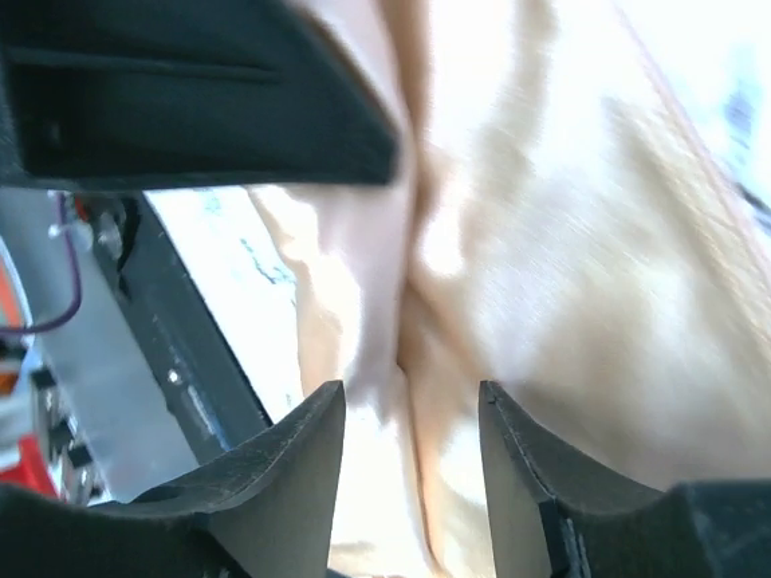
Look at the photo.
Question: Where does the cloth near column 558, row 247 sit, left or right, with respect to the gripper?
Answer: In this image, the cloth near column 558, row 247 sits on the gripper's right.

Question: Along the approach direction, how far must the gripper still advance to reach the cloth near column 558, row 247, in cm?
Answer: Only counting the approach direction, the cloth near column 558, row 247 is forward of the fingertip plane by 1.7 centimeters.

